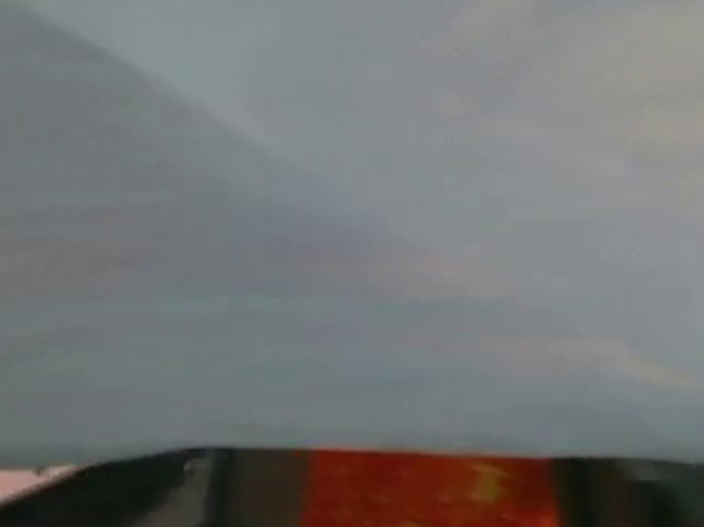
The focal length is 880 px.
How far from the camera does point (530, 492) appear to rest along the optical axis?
0.112m

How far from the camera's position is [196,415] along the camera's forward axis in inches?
3.87

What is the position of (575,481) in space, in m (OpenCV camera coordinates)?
(0.030, 0.029, 0.116)

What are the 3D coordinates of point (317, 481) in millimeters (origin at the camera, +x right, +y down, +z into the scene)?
(-4, 29, 119)

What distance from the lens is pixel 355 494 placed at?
4.57 inches

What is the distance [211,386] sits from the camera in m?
0.097

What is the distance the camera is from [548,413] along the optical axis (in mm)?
93

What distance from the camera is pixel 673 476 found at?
0.082 metres

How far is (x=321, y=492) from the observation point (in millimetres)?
118

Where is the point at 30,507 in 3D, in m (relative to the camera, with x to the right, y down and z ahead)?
(-0.026, 0.020, 0.076)

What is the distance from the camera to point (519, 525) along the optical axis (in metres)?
0.111

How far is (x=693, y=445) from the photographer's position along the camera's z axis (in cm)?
8.7
